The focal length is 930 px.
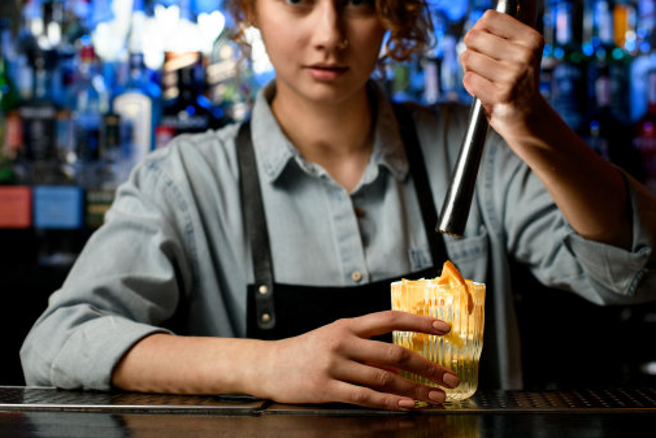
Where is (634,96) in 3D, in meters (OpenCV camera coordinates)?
(0.79, -0.32, 2.38)

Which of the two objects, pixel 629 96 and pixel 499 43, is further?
pixel 629 96

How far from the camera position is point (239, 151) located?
1.56 m

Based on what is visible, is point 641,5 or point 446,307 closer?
point 446,307

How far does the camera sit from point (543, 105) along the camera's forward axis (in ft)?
3.60

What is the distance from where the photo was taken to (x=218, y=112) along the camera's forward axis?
7.90 ft

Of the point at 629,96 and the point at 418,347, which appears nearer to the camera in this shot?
the point at 418,347

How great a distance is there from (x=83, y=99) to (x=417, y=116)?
3.79ft

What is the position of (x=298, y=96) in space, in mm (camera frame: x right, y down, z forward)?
(-51, -207, 1574)

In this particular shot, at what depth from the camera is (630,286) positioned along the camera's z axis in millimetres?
1360

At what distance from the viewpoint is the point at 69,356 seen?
1.20 m

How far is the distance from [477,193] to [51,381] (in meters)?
0.74

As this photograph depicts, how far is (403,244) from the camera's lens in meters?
1.51

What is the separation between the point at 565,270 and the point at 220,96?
4.09 ft

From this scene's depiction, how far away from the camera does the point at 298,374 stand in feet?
3.35

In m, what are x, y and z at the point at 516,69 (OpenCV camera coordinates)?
(0.21, -0.16, 1.01)

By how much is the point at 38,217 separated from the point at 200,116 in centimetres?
46

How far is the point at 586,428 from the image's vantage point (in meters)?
0.89

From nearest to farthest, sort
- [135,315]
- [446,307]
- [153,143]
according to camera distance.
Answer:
1. [446,307]
2. [135,315]
3. [153,143]

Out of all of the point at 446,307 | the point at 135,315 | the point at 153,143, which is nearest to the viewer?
the point at 446,307

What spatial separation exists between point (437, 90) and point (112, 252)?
4.01 ft

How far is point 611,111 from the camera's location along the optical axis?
2.32 m

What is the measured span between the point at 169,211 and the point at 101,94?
3.74ft
